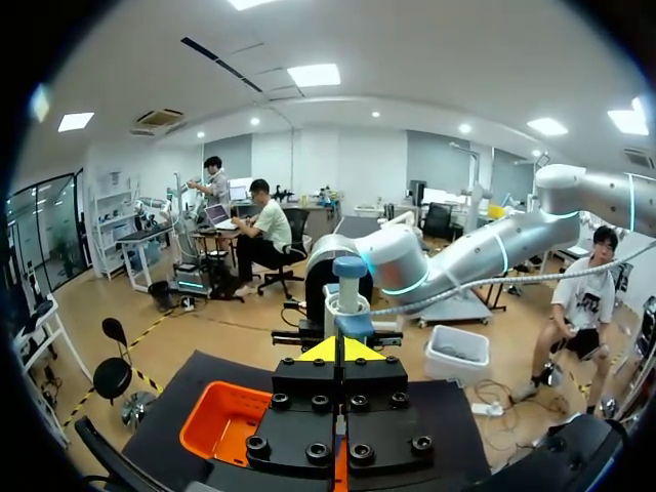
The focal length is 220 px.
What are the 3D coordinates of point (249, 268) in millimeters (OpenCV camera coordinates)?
(-943, 130, 2192)

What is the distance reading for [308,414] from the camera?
6.6 cm

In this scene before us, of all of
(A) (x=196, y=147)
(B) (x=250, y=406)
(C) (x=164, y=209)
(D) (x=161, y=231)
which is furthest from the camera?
(A) (x=196, y=147)

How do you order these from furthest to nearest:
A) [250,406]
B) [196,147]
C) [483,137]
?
[196,147], [483,137], [250,406]

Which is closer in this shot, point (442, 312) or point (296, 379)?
point (296, 379)

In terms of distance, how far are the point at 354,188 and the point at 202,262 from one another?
3.561 m

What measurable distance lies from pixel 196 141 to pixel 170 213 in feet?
12.442

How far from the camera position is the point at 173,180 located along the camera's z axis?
4.014 m

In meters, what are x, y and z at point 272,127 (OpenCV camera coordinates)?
(-1.506, -2.944, 4.204)

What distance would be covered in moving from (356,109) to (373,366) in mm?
4009

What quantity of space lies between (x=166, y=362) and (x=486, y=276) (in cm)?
196.6

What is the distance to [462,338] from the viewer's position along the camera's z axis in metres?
1.239

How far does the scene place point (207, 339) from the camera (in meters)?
1.499

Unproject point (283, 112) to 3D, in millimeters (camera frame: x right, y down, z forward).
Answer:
(-976, -2579, 3199)

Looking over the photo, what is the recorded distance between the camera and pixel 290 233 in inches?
88.01

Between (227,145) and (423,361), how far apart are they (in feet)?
19.865

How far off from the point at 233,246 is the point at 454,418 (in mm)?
2878

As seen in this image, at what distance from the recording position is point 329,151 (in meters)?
4.334

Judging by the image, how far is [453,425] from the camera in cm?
28.7

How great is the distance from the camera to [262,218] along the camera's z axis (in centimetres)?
198.7

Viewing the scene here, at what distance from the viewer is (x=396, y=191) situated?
4717 mm

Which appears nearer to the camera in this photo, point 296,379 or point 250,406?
point 296,379

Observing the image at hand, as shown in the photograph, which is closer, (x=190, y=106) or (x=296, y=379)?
(x=296, y=379)
